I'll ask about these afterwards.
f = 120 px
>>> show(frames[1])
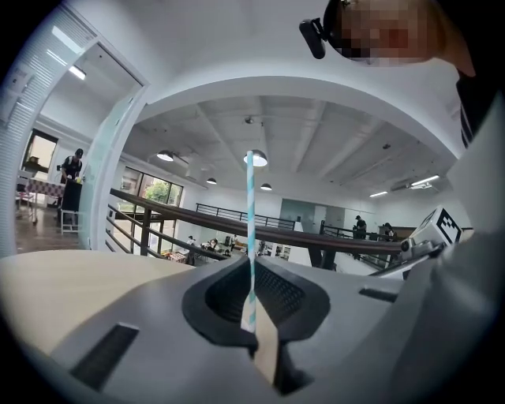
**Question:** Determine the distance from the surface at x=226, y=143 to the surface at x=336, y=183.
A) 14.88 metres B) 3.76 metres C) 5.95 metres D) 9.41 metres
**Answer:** C

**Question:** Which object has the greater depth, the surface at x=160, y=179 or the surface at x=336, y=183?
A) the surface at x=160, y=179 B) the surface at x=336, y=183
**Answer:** B

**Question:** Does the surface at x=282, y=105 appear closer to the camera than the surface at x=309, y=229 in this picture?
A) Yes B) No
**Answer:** A

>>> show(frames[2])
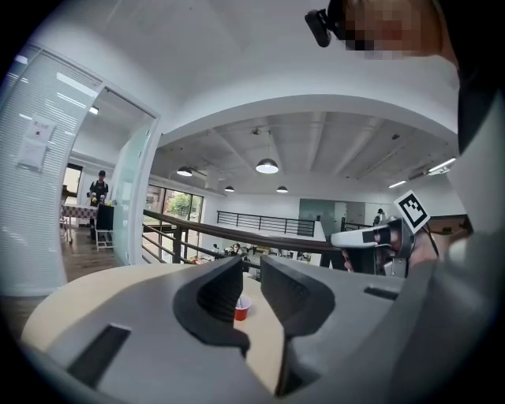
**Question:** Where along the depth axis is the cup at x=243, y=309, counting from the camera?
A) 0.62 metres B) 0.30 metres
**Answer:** B

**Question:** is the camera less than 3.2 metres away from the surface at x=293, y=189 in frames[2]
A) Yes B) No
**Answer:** B

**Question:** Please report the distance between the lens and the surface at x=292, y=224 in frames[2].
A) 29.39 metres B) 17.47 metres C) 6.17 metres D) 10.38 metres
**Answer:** C

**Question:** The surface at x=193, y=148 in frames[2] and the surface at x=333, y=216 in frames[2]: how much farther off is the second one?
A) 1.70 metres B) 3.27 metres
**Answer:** A

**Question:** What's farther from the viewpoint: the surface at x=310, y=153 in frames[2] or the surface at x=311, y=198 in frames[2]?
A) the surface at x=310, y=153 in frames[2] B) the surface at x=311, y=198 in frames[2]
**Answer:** B

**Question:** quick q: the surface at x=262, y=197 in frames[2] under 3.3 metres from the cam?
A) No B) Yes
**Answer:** A

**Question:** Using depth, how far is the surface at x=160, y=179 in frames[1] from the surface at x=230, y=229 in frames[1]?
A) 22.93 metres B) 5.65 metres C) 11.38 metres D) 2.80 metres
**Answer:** B

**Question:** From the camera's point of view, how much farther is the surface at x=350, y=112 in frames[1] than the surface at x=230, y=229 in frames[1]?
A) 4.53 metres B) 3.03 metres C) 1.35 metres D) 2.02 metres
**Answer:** C

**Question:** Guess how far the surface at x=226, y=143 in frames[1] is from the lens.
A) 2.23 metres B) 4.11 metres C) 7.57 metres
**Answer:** B

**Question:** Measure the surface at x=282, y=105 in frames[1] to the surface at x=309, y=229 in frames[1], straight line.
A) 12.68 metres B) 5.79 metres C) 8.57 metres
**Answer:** B

